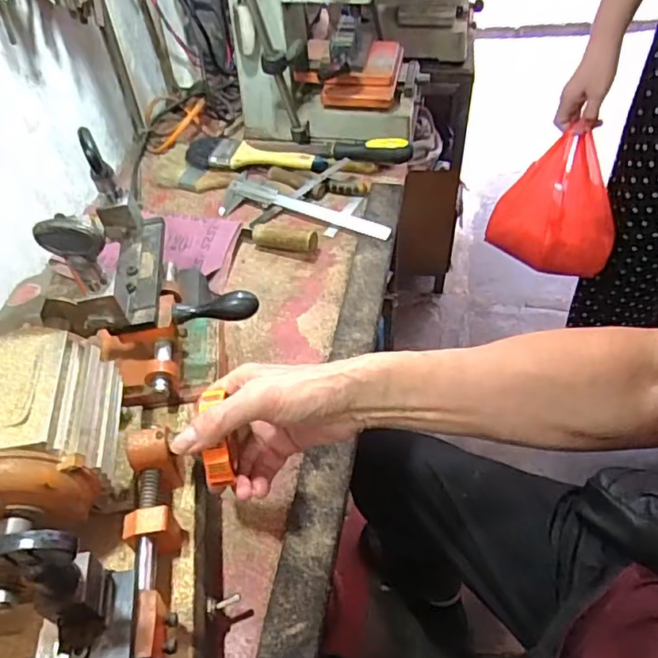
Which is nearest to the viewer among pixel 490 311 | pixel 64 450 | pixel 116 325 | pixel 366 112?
pixel 64 450

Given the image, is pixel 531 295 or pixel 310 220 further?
pixel 531 295

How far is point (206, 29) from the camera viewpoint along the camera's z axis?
903 millimetres

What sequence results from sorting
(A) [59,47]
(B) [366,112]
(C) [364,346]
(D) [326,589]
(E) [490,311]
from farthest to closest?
(E) [490,311] → (B) [366,112] → (A) [59,47] → (C) [364,346] → (D) [326,589]

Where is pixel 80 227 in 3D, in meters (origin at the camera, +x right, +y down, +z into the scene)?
(-0.173, -0.070, 0.400)

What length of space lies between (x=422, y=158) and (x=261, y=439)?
1.117 m

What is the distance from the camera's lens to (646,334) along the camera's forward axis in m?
0.395

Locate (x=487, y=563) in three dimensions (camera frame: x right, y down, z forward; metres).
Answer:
(0.164, 0.242, 0.590)

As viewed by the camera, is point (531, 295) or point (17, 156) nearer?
point (17, 156)

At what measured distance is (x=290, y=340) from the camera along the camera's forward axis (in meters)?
0.604

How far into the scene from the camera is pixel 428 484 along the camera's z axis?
0.627 meters

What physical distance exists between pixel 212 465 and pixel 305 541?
0.114 m

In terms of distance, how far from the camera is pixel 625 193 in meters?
0.941

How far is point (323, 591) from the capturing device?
0.425m

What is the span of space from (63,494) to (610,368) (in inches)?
14.43

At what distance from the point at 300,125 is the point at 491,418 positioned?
0.573 metres

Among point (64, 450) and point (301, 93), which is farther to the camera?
point (301, 93)

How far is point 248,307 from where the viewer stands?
0.492 metres

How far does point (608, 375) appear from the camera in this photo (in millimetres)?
390

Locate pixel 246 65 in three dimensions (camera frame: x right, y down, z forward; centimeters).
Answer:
(-11.5, -36.5, 79.5)

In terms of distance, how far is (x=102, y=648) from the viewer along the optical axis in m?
0.314

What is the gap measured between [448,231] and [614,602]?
103.4cm

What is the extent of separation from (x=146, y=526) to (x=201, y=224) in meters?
0.413
